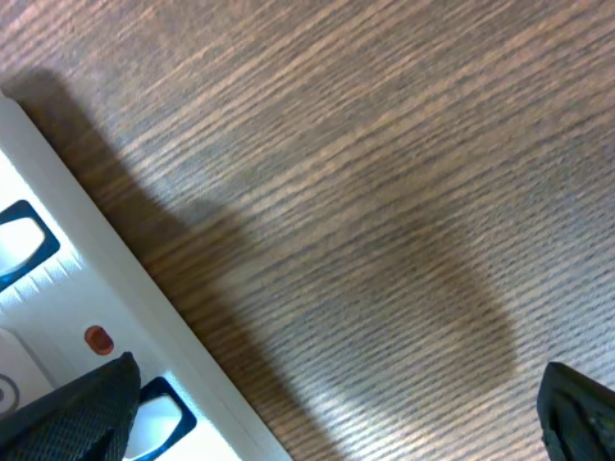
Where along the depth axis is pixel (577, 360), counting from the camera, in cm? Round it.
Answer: Roughly 10 centimetres
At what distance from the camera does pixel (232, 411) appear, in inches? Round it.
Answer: Roughly 4 inches
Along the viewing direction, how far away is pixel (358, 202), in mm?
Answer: Roughly 107 millimetres
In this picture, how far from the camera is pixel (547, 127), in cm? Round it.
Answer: Roughly 9 centimetres
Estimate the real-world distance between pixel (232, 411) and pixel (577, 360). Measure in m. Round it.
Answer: Roughly 0.09 metres
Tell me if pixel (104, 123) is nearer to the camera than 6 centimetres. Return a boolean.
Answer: False
